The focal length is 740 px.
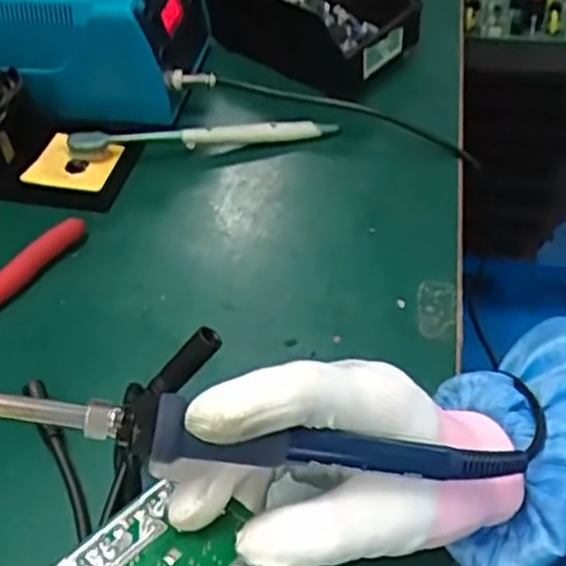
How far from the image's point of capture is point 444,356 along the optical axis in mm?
403

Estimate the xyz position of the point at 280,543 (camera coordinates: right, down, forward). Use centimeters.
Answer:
(-0.1, 9.3, 26.4)

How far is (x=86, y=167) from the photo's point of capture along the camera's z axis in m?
0.519

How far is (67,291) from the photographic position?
1.496 feet

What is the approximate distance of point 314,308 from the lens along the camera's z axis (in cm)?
43.2

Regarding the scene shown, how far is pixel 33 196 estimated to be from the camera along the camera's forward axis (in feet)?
1.689

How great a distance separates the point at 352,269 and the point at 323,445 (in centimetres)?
21.1

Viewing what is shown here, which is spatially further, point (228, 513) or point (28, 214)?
point (28, 214)

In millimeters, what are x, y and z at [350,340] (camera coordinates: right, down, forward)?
(38, 32, 415)

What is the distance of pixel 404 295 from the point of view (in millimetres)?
436

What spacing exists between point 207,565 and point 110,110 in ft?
1.258

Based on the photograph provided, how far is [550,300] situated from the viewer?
139.1 centimetres

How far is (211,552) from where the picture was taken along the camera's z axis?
0.885 feet

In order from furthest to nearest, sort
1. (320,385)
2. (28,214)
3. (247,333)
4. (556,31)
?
(556,31), (28,214), (247,333), (320,385)

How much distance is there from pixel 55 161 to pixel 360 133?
217 mm

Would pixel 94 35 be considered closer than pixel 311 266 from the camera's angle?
No

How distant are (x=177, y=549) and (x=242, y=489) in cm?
3.4

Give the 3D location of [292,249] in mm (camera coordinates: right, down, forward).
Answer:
(6, -21, 464)

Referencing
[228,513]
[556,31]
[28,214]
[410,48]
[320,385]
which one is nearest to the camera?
[320,385]

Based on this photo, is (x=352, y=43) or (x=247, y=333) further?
(x=352, y=43)

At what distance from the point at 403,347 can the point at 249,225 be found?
0.430 ft

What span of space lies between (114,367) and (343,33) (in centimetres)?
37.7

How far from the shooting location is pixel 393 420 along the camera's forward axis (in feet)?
0.891
